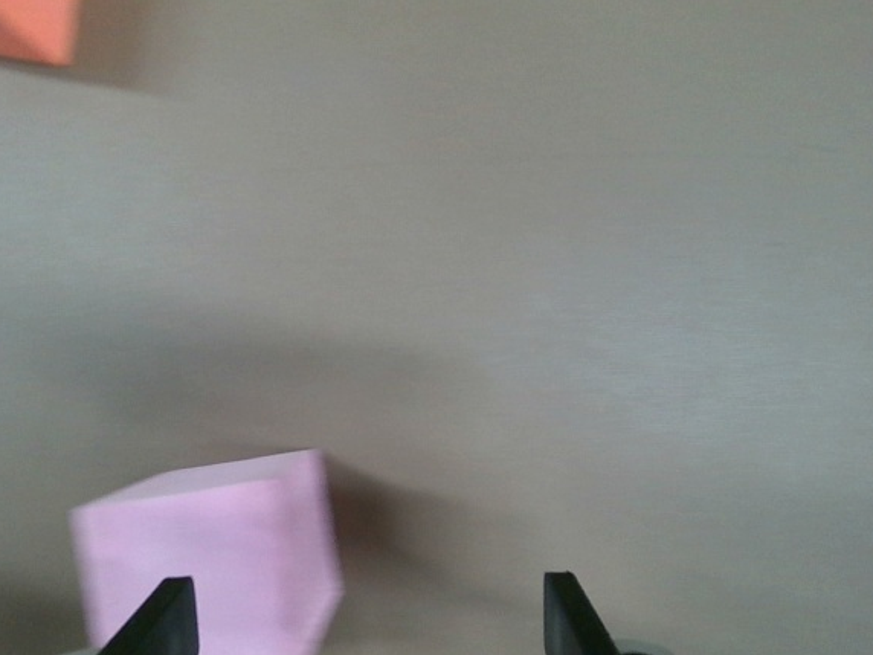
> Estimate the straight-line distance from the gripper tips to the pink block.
4.4cm
